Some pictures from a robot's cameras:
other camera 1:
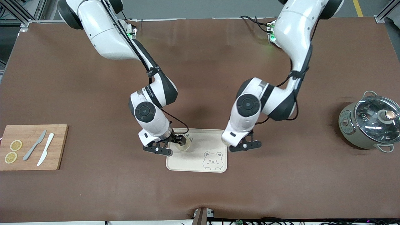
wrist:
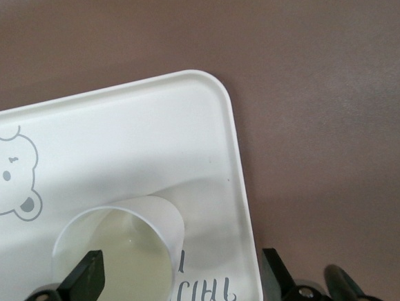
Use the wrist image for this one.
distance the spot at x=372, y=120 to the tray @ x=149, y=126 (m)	0.182
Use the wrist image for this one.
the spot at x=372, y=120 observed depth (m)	0.210
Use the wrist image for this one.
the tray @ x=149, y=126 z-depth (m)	0.232
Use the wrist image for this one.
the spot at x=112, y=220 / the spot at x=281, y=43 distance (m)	0.201
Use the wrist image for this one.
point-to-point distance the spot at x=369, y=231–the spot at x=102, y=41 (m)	0.276
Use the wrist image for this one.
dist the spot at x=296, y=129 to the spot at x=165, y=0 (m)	0.155
